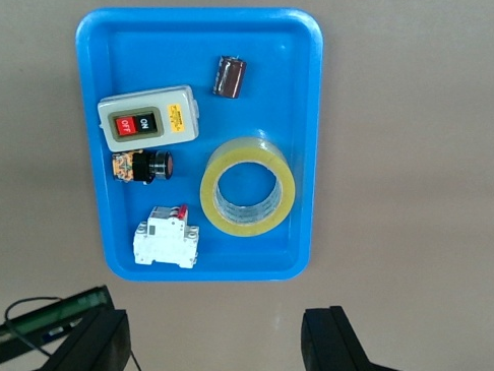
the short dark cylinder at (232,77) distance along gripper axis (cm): 28.5
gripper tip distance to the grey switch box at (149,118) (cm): 29.8
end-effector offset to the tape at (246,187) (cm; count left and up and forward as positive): -1.6, 2.3, 34.6
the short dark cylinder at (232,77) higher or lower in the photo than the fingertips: higher
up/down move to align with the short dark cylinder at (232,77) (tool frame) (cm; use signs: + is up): 15.1
